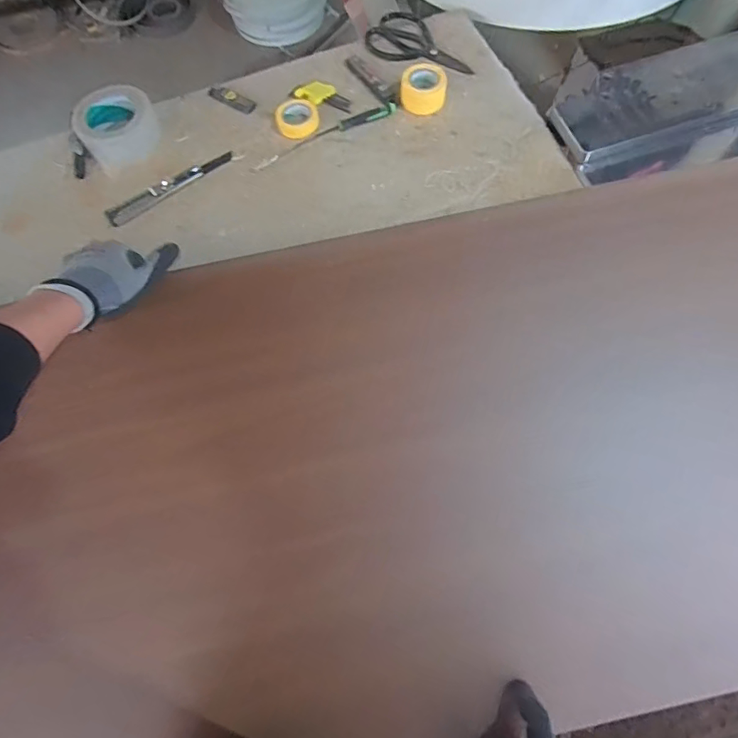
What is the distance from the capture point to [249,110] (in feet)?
2.495

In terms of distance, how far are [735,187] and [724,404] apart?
0.277 m

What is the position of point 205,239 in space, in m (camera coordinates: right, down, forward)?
(-0.225, -0.178, 0.669)

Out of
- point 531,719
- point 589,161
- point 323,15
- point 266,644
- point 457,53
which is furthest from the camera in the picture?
point 323,15

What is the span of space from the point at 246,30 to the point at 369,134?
5.812ft

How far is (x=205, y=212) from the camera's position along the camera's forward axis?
2.253 ft

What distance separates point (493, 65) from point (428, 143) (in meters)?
0.179

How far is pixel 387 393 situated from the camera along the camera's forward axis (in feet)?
1.992

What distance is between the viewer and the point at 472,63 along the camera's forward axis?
75.9cm

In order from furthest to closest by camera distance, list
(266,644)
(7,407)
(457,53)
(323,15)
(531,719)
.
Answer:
1. (323,15)
2. (457,53)
3. (266,644)
4. (531,719)
5. (7,407)

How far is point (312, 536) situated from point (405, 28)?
795mm

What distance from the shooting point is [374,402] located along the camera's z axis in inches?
23.73

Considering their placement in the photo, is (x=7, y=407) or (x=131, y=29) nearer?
(x=7, y=407)

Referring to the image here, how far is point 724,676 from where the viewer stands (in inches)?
20.75

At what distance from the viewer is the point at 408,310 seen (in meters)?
0.615

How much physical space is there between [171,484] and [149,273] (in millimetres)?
244

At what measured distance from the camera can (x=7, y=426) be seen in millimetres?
384

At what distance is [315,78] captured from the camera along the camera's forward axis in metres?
0.768

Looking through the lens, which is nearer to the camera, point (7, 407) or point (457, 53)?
point (7, 407)

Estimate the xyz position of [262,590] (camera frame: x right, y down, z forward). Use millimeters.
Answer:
(-120, 249, 546)

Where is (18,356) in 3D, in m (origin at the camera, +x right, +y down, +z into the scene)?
(-0.288, -0.010, 0.399)

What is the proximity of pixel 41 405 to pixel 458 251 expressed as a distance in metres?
0.521

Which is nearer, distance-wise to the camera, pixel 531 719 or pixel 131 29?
pixel 531 719
